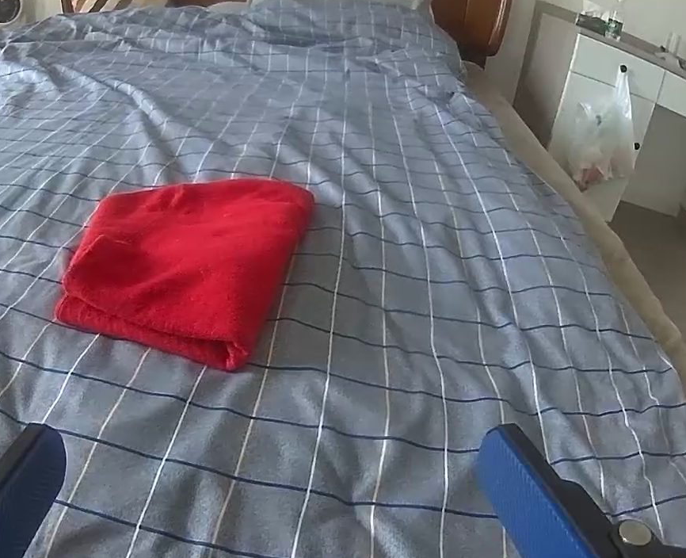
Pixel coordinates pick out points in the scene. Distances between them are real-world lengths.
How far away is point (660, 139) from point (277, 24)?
185.1 cm

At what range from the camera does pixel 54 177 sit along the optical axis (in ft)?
1.773

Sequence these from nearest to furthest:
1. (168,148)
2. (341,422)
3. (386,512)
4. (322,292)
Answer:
(386,512) → (341,422) → (322,292) → (168,148)

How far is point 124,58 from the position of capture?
3.288ft

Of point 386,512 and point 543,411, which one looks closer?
point 386,512

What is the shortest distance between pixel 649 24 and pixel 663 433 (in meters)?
2.092

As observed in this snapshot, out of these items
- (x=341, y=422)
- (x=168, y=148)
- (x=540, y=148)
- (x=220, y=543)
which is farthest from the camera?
(x=540, y=148)

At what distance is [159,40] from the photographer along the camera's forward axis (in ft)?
3.689

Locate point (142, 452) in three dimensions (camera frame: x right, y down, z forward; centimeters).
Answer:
(-12.7, 11.3, 28.4)

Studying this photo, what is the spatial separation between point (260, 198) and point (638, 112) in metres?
1.575

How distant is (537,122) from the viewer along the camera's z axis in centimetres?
168.6

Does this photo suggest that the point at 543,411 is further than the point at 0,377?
Yes

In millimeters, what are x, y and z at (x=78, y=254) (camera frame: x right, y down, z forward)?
(-221, -22, 369)

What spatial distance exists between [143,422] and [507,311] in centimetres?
34.5

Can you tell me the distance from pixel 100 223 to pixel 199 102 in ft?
1.530

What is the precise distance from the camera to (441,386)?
1.252 ft

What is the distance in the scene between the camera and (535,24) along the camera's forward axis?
5.545 ft

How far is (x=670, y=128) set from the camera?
6.214ft

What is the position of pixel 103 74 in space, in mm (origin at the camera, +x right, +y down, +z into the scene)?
(-504, -452, 900)

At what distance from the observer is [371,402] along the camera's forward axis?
35.4 centimetres

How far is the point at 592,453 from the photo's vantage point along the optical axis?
337mm

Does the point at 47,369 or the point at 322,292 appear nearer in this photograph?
the point at 47,369

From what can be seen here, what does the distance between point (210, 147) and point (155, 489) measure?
1.646 ft
